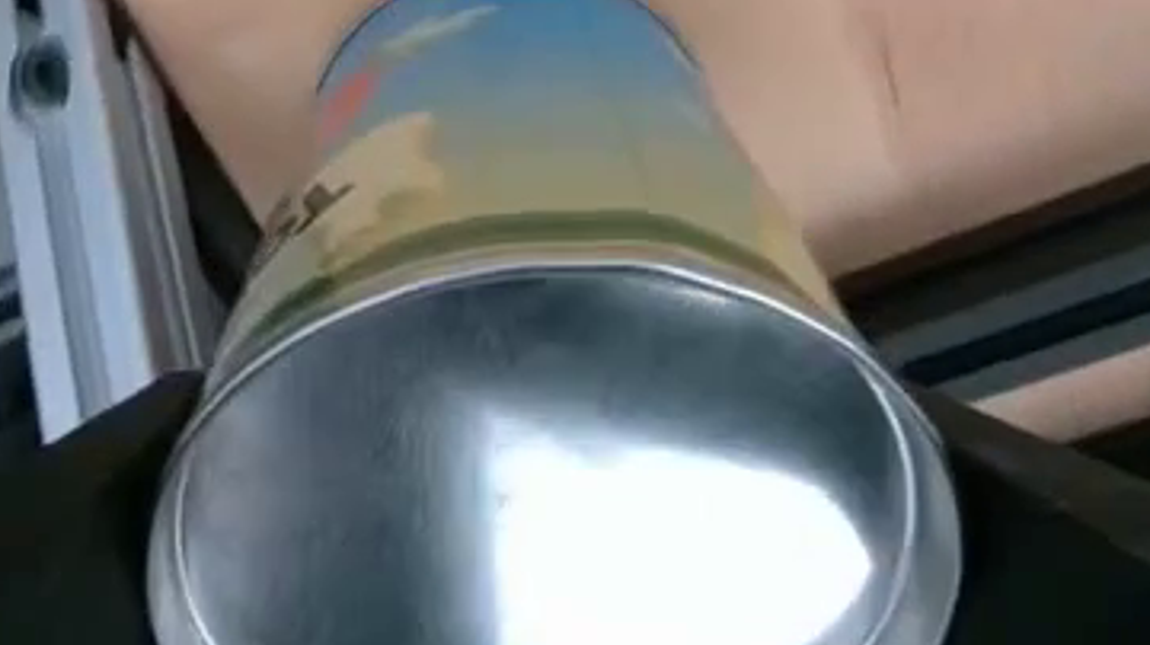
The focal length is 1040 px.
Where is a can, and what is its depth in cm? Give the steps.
Location: (560, 557)
Edges: (207, 382), (888, 378)
Apparent size = √((888 - 207)² + (382 - 378)²) = 681 px
True size ≈ 5.1 cm
Distance = focal length × true size / apparent size = 1040 × 5.1 / 681 = 7.8 cm
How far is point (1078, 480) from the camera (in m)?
0.079
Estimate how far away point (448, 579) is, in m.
0.084
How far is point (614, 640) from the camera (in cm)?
8.5
